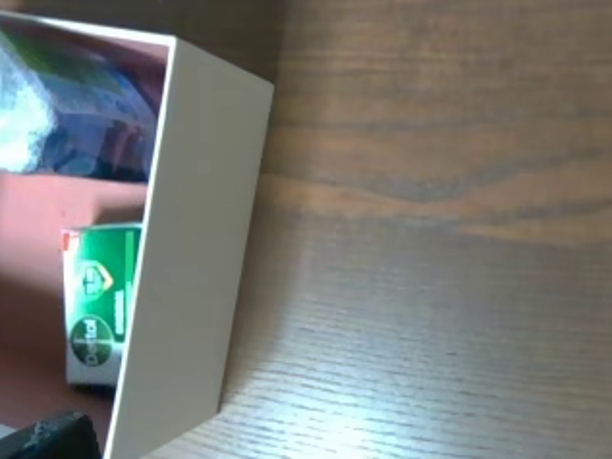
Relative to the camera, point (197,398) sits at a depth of 34 cm.
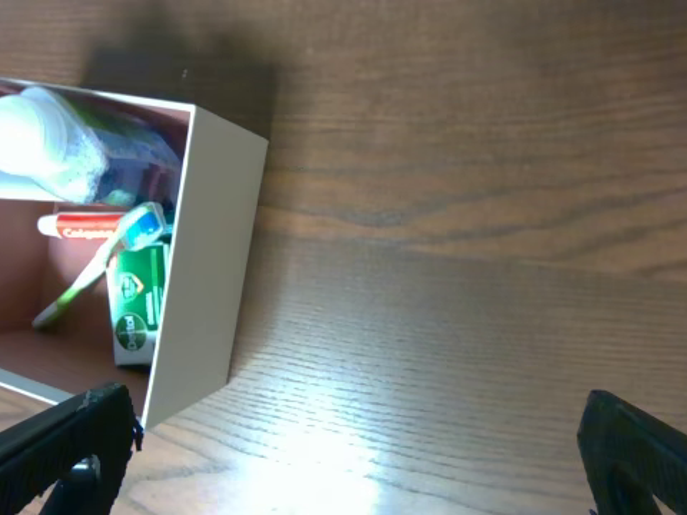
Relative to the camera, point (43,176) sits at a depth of 26 cm.
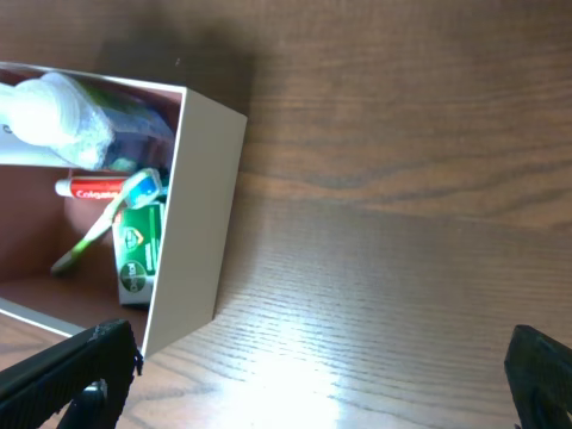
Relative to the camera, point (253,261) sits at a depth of 34 cm.
